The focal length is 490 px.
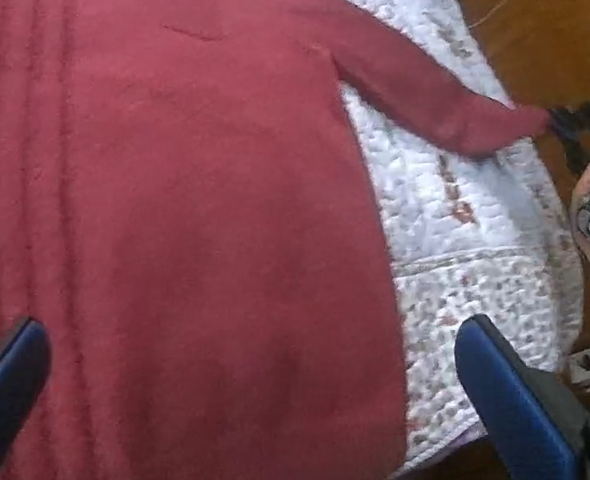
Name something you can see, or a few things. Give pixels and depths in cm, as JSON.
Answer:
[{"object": "white floral quilted bedspread", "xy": [459, 174], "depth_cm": 57.3}]

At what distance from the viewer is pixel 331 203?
386mm

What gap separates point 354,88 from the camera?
1.624 ft

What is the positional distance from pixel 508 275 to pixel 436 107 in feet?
0.729

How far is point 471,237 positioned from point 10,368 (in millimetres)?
510

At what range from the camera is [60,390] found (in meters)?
0.218

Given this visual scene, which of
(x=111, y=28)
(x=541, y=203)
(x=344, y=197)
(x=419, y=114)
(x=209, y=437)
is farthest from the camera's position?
(x=541, y=203)

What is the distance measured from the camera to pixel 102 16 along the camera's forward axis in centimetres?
33.1

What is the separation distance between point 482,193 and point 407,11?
0.308 m

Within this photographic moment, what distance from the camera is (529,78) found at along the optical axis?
5.431ft

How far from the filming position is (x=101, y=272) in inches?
9.98

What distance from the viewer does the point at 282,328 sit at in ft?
1.057

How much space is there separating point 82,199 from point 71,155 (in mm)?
29

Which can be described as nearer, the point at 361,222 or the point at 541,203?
the point at 361,222

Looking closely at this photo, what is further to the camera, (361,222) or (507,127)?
(507,127)

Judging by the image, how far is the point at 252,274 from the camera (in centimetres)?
31.9

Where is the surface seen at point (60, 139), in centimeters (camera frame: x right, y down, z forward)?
(-14.0, -5.8, 26.7)

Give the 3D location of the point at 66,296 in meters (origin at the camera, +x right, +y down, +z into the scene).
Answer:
(-0.118, 0.031, 0.237)
